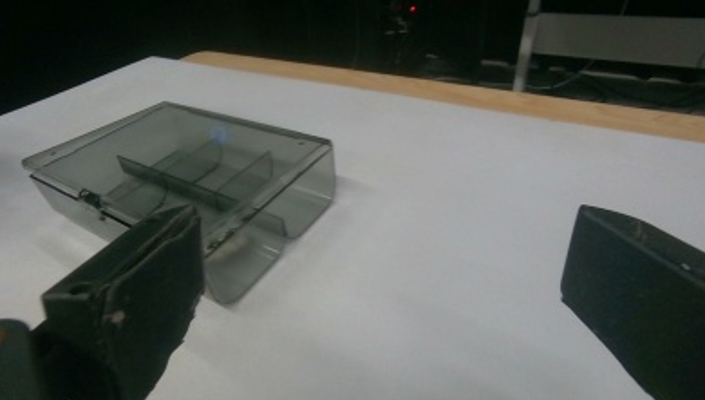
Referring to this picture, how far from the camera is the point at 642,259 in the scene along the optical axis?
7.0 centimetres

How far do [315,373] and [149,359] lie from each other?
5.44 inches

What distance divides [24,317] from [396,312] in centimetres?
22.0

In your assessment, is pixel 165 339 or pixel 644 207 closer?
pixel 165 339

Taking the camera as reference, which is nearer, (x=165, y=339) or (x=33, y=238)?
(x=165, y=339)

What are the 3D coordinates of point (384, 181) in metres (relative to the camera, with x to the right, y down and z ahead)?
(0.024, -0.014, 0.308)

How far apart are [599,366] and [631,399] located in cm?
1.6

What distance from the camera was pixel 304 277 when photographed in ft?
0.78

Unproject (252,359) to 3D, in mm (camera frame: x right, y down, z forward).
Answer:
(-51, 80, 197)

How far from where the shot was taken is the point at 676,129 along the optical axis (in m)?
0.37

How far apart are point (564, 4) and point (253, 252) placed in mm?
1794

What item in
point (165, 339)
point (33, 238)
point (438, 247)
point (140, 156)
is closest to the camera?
point (165, 339)

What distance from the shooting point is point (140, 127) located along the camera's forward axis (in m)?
0.33

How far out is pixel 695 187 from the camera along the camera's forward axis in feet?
0.91

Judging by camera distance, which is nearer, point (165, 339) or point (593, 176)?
point (165, 339)

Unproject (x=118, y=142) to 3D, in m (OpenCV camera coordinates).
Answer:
(-0.193, -0.048, 0.317)

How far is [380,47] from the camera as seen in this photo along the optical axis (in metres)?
1.78

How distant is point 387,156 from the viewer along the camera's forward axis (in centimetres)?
33.8

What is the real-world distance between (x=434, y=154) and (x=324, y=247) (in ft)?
0.45

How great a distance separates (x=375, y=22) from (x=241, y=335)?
169.7 cm

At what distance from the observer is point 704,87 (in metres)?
1.72

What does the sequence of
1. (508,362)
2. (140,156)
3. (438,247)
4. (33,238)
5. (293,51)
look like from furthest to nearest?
(293,51) → (140,156) → (33,238) → (438,247) → (508,362)

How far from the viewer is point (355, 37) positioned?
5.174 ft
